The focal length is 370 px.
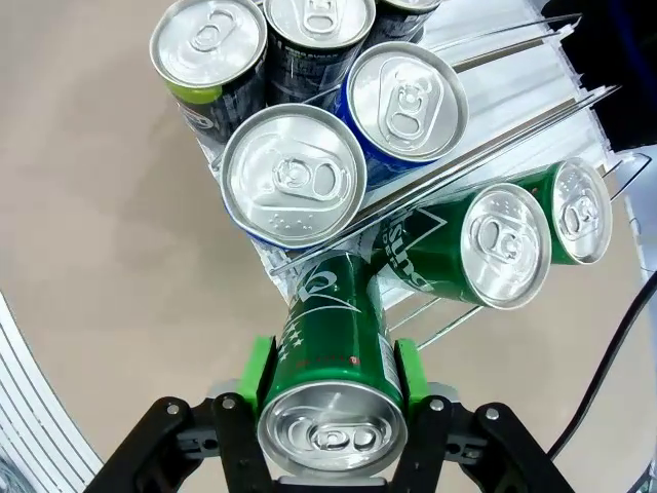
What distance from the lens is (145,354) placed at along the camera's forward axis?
254 millimetres

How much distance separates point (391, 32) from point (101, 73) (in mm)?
233

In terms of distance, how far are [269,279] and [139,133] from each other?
15.2 cm

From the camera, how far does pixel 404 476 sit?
0.255 feet

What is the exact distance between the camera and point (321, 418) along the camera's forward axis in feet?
0.335

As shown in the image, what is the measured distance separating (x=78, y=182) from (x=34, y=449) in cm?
36.5

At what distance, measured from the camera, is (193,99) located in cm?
14.8

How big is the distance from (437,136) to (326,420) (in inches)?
4.33

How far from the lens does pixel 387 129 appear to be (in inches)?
5.18

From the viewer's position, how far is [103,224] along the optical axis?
245 mm

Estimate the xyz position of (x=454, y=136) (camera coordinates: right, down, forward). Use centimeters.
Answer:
(5.1, -4.8, 13.6)

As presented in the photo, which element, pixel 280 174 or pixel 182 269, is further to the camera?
pixel 182 269

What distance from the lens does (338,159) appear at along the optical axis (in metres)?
0.127

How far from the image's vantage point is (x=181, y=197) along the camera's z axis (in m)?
0.255

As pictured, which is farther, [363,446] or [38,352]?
[38,352]

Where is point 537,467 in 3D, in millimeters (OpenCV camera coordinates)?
(55, 55, 75)

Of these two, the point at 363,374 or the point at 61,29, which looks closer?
the point at 363,374

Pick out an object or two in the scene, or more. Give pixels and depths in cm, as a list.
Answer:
- green can (331, 350): 11.1 cm
